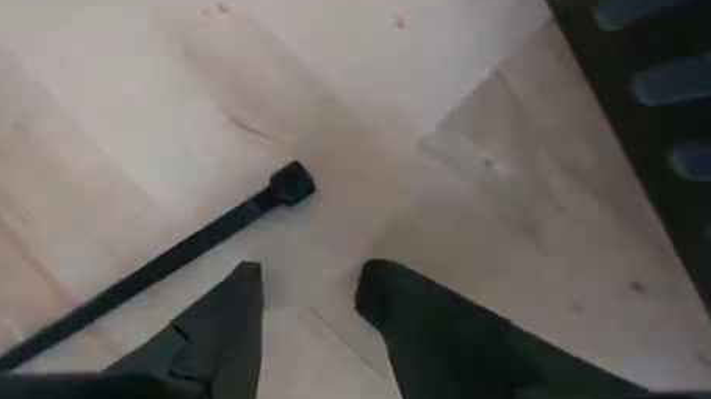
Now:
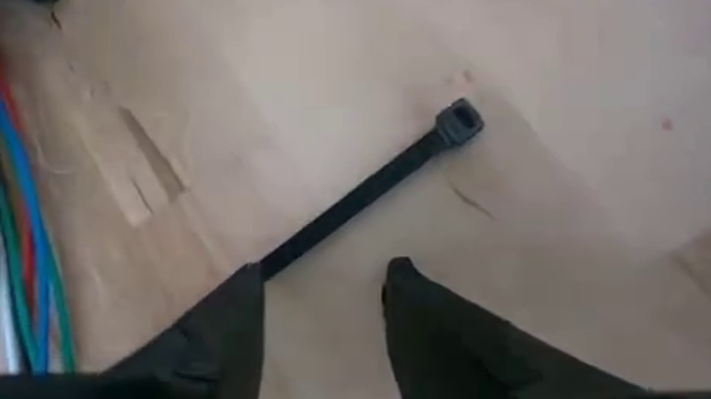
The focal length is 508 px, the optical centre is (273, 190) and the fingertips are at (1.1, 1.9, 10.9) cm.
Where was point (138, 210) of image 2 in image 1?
out of view
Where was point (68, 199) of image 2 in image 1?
out of view
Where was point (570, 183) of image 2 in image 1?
[329, 93]
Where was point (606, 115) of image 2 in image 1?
[348, 22]
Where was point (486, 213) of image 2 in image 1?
[265, 136]
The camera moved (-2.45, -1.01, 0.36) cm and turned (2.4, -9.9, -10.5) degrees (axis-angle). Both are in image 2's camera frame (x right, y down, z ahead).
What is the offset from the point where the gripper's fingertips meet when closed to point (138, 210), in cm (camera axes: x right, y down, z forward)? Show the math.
Same point in image 1: out of view, so can't triangulate
Depth by eye ≈ 12.4 cm
Right of the camera = (x - centre x) × depth / focal length = (138 - 273) × 12.4 / 508 = -3.3 cm
Down from the camera = (y - centre y) × depth / focal length = (210 - 190) × 12.4 / 508 = 0.5 cm
From the fingertips = (right, down, depth) - fingertips = (-3.3, 0.5, 12.4) - (1.1, 1.9, 10.9) = (-4.4, -1.4, 1.5) cm
Between the fingers? no
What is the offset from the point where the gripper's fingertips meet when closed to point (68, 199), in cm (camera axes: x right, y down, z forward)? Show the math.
Same point in image 1: out of view, so can't triangulate
Depth by eye ≈ 13.0 cm
Right of the camera = (x - centre x) × depth / focal length = (68 - 273) × 13.0 / 508 = -5.2 cm
Down from the camera = (y - centre y) × depth / focal length = (199 - 190) × 13.0 / 508 = 0.2 cm
From the fingertips = (right, down, depth) - fingertips = (-5.2, 0.2, 13.0) - (1.1, 1.9, 10.9) = (-6.3, -1.7, 2.1) cm
Between the fingers? no
